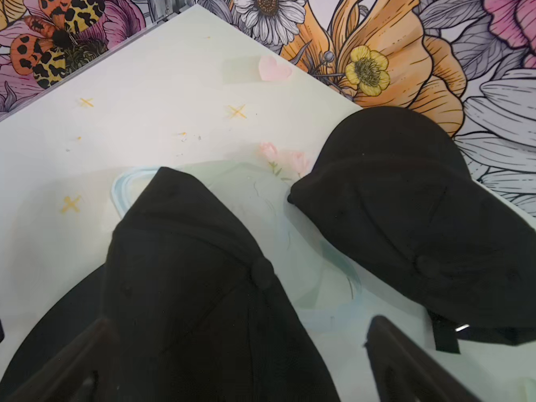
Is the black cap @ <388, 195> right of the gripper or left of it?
right
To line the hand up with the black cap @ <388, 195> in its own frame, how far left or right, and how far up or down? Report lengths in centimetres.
12.1 centimeters to the right, then 2.8 centimeters down
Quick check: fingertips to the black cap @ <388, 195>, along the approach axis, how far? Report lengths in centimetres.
roughly 13.1 centimeters
